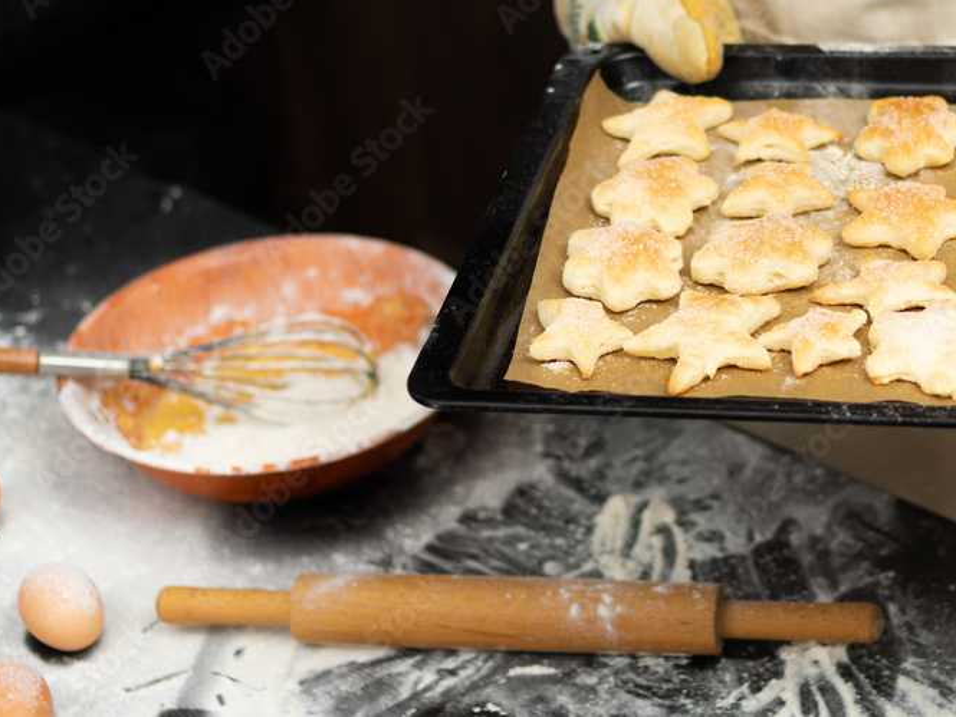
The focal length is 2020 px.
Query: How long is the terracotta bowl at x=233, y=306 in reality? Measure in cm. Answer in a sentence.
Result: Lengthwise, the terracotta bowl at x=233, y=306 comes in at around 23.9 cm.
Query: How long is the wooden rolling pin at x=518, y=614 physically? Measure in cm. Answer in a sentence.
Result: The object referred to as the wooden rolling pin at x=518, y=614 is roughly 34.5 cm long.
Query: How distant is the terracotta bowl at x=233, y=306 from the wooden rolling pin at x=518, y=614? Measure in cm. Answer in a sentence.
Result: Measured in 3D, the distance from the wooden rolling pin at x=518, y=614 to the terracotta bowl at x=233, y=306 is 33.6 cm.
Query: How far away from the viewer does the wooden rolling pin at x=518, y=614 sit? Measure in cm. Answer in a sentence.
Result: From the lens, the wooden rolling pin at x=518, y=614 is about 95.7 cm away.
